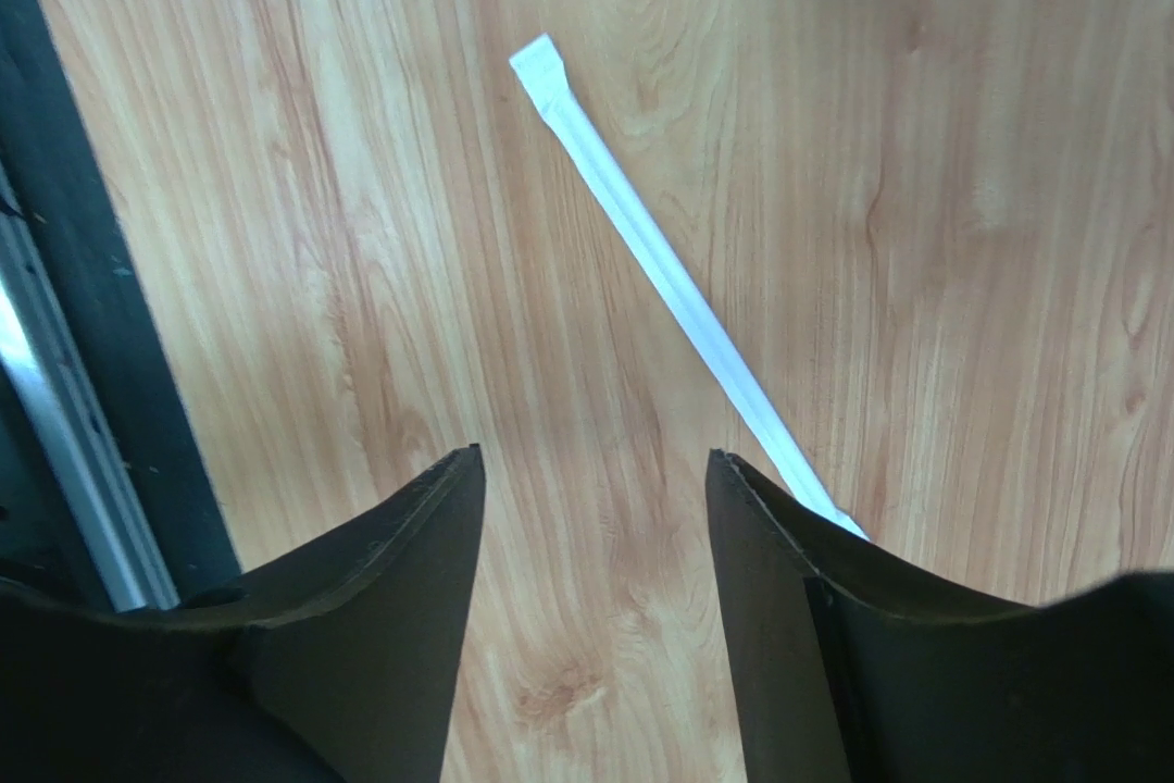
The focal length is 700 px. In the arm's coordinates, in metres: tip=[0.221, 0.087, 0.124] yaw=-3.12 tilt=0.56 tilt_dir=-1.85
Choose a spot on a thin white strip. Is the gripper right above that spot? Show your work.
Thin white strip: at (539, 66)
Where the gripper would land: (542, 333)
Gap right in the image ≈ 0.002 m
Gap up in the image ≈ 0.087 m
Image right, in the arm's axes = (cos(yaw), sin(yaw)) = (cos(-3.12), sin(-3.12)) = (-1.000, -0.022)
Image up, in the arm's axes = (-sin(yaw), cos(yaw)) = (0.022, -1.000)
Move = gap right × image right + gap up × image up = 0.002 × (-1.000, -0.022) + 0.087 × (0.022, -1.000) = (0.000, -0.087) m
Goal = tip + move = (0.221, 0.087) + (0.000, -0.087) = (0.221, 0.000) m
Distance to move = √(0.000² + (-0.087)²) = 0.087 m
Lined up (within 0.02 m)? 0.087 ≥ 0.02, so no
